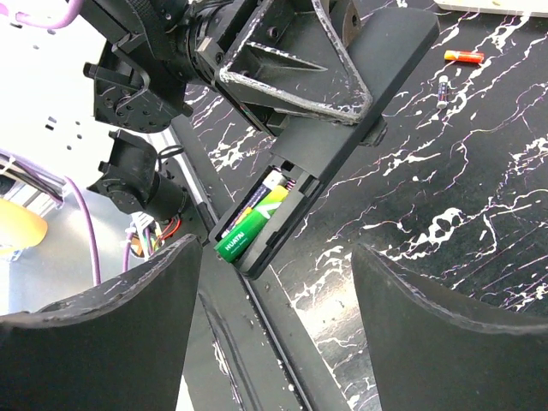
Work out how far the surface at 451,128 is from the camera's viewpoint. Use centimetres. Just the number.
37.8
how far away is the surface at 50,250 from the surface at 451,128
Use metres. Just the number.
0.729
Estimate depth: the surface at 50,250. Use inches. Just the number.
26.0
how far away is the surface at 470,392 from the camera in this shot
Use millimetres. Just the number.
62
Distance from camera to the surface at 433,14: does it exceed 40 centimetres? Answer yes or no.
No.
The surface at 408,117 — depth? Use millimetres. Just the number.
410
